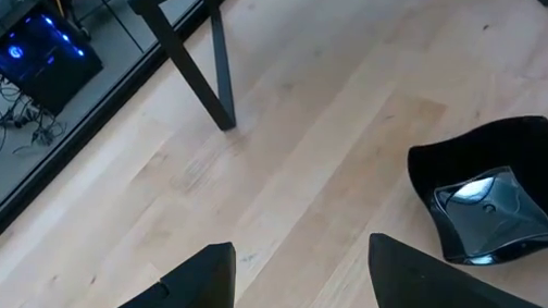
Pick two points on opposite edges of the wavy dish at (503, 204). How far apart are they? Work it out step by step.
Actual size ≈ 8.7 cm
Edge pixels: (494, 122), (525, 254)
Size in pixels = √((525 − 494)² + (254 − 122)²) = 136 px
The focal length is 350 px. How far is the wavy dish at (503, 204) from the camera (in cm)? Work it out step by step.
Distance from the camera = focal length × actual size ÷ size in pixels = 350 × 8.7 ÷ 136 = 22.4 cm
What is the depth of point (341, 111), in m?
0.328
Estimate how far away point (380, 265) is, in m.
0.096
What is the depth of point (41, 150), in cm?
208.4
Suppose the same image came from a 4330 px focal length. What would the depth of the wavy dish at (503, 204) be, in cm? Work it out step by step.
Distance from the camera = focal length × actual size ÷ size in pixels = 4330 × 8.7 ÷ 136 = 277.0 cm
